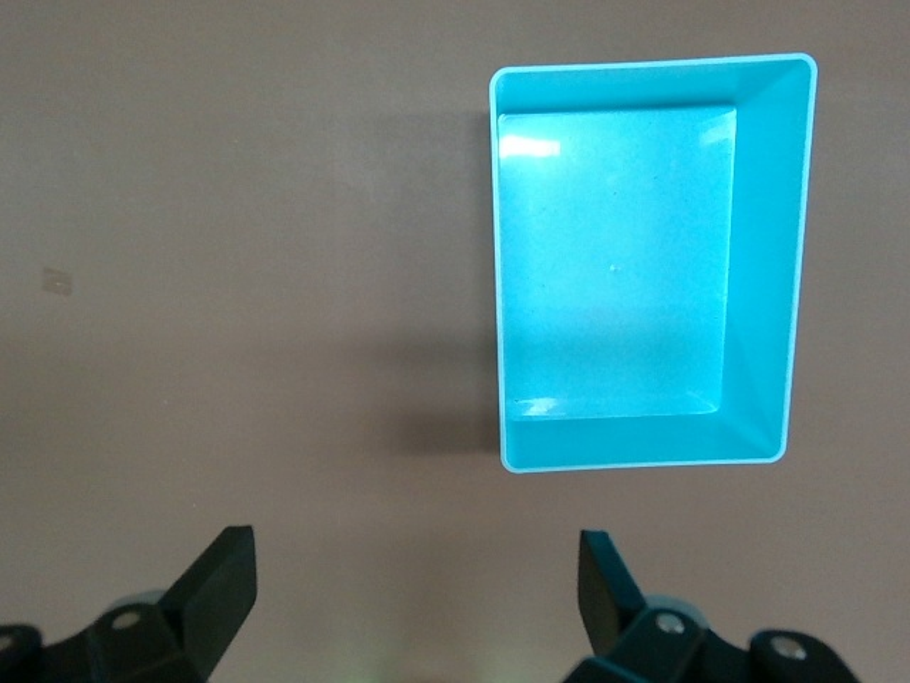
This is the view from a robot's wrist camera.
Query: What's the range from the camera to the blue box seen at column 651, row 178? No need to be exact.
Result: about 51 cm
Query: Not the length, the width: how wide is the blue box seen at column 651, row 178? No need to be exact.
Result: about 25 cm
